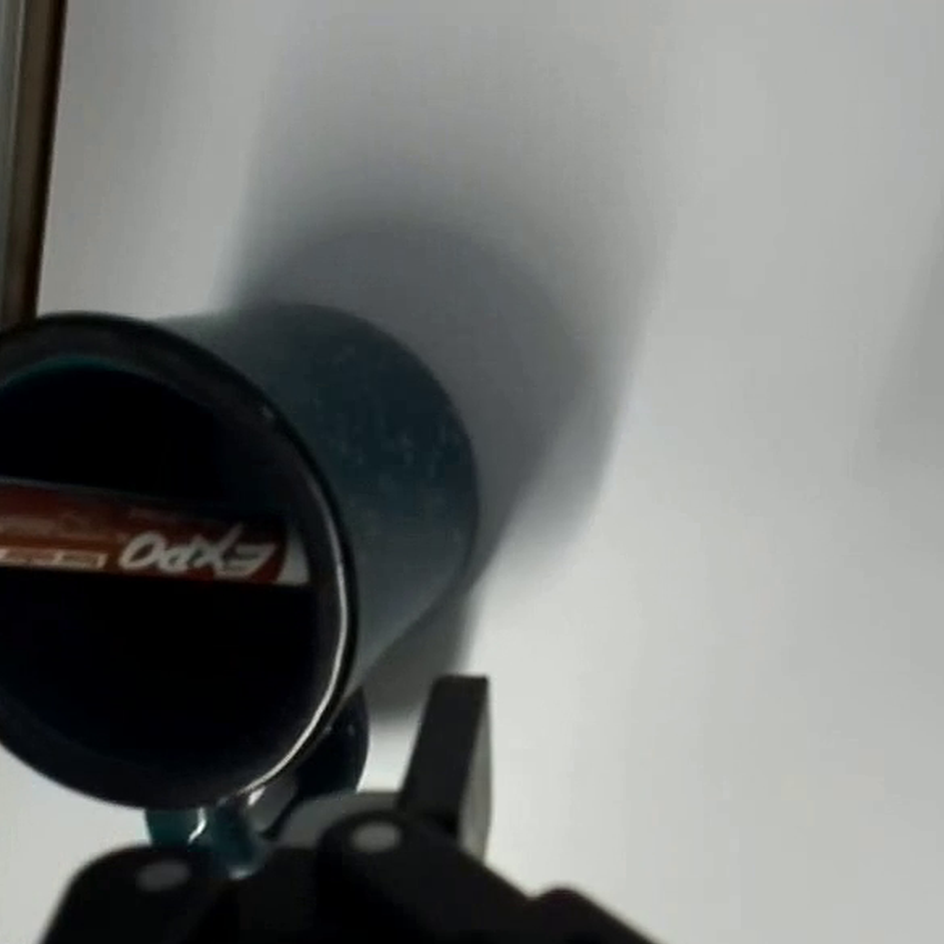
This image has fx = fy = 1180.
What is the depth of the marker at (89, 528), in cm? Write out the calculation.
Physical span ≈ 1.7 cm
Opposite edges: (84, 571), (94, 490)
Span in pixels = √((94 − 84)² + (571 − 490)²) = 82 px
Distance from the camera = focal length × physical span ÷ span in pixels = 1180 × 1.7 ÷ 82 = 24.5 cm
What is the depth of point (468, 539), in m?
0.305
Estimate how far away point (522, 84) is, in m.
0.280
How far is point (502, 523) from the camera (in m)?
0.313
